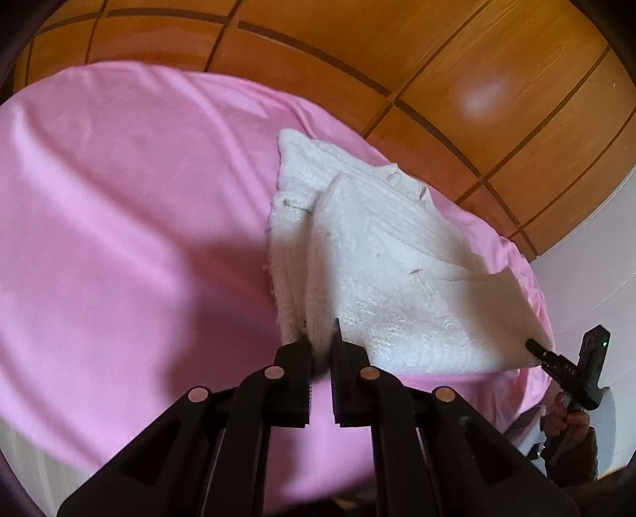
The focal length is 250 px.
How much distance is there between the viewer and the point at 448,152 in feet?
1.715

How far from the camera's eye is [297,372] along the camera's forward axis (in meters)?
0.080

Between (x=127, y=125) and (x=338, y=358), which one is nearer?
(x=338, y=358)

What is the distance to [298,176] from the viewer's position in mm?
250

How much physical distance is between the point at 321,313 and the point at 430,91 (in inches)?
21.63

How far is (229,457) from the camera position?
0.143 feet

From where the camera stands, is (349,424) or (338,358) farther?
(338,358)

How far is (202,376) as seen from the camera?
132 millimetres

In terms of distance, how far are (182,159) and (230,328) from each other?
0.182 meters

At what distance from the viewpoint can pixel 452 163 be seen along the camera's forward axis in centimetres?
54.9

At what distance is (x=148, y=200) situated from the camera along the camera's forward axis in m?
0.172

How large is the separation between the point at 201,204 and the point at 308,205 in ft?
0.332

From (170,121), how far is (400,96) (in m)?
0.453

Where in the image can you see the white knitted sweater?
(381, 270)

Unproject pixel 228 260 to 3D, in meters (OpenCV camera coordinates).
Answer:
(-0.069, -0.005, 0.188)

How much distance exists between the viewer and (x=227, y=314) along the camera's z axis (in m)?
0.161

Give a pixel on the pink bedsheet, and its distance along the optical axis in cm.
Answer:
[119, 222], 13.9 cm

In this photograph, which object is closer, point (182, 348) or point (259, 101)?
point (182, 348)

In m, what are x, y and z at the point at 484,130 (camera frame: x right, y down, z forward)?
(0.440, -0.354, 0.452)
